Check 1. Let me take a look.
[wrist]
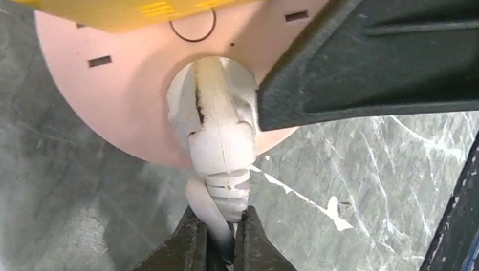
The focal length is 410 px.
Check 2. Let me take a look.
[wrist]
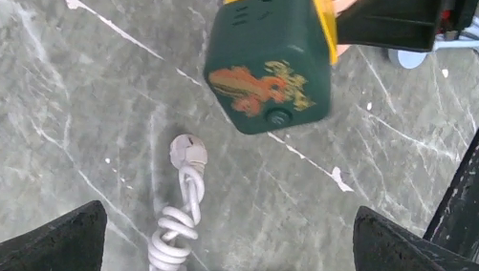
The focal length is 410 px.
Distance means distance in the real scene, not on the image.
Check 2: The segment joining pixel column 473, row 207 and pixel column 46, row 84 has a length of 18.1 inches.
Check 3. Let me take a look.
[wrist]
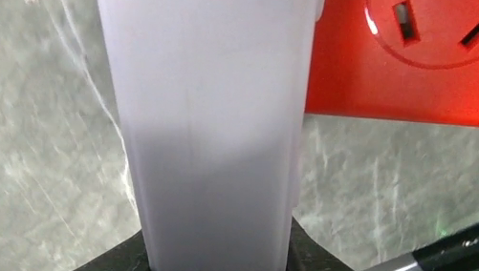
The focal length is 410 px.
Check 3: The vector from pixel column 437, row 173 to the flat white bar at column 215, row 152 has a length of 5.6 inches.
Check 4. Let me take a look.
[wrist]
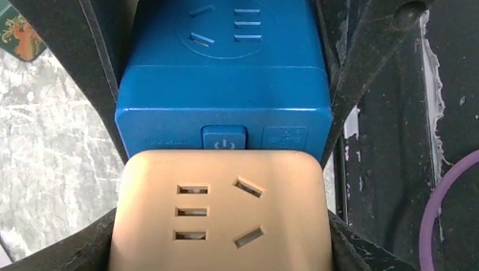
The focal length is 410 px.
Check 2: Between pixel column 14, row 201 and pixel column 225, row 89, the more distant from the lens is pixel column 14, row 201.
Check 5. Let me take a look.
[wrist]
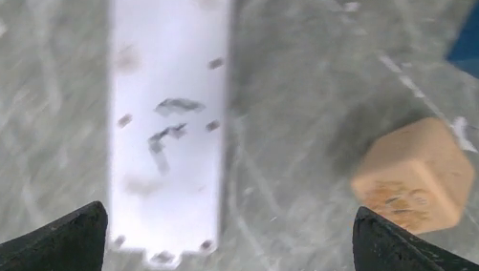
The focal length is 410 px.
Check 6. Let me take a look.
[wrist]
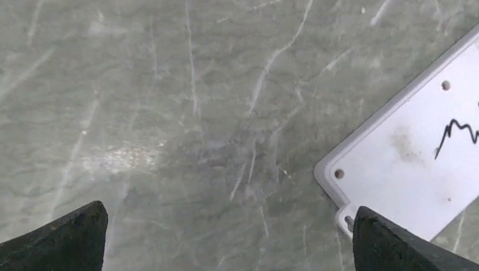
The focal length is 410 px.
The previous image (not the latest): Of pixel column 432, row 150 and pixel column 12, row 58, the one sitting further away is pixel column 12, row 58.
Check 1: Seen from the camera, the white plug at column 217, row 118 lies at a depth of 4.6 inches.
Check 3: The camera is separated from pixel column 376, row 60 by 3.1 inches.
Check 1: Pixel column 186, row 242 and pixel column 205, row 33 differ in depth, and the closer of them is pixel column 186, row 242.
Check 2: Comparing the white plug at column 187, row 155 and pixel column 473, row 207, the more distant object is pixel column 473, row 207.
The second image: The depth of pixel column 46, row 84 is 13.6 inches.
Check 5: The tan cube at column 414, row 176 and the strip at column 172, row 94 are 6.4 inches apart.
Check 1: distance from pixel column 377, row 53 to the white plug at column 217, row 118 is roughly 1.9 inches
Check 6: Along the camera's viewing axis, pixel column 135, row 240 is 10.0 inches out.
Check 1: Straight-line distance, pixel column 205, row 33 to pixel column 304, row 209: 5.6 inches.
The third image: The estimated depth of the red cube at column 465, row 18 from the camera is 2.9 inches.
